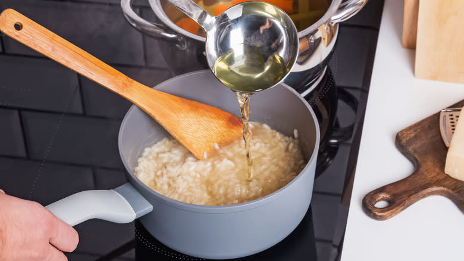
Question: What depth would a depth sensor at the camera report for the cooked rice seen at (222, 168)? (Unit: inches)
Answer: approximately 28.1 inches

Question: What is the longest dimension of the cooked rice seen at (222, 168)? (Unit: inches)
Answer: approximately 6.2 inches

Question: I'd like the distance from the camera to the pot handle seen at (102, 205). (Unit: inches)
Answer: approximately 24.3 inches

